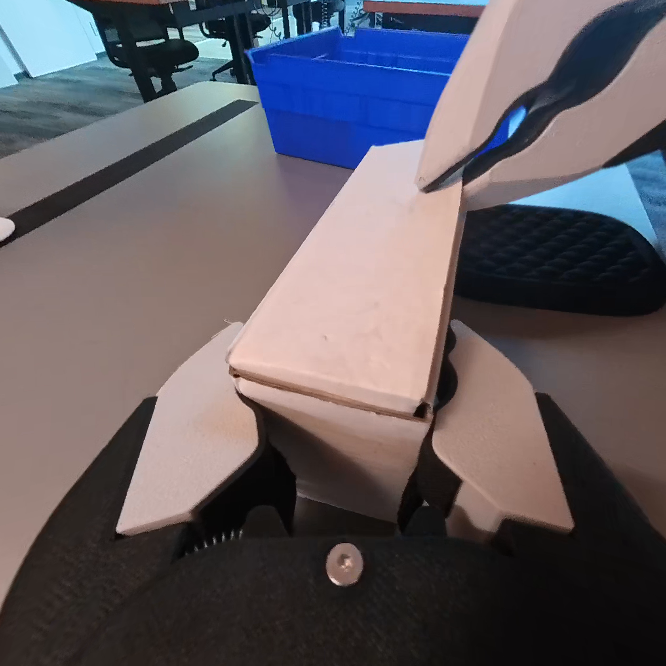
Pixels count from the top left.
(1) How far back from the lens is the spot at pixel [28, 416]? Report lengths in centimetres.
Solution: 19.2
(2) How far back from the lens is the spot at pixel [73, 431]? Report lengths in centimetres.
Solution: 18.5
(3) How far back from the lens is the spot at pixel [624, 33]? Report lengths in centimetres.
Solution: 9.5
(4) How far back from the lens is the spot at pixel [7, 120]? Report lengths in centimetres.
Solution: 284.6
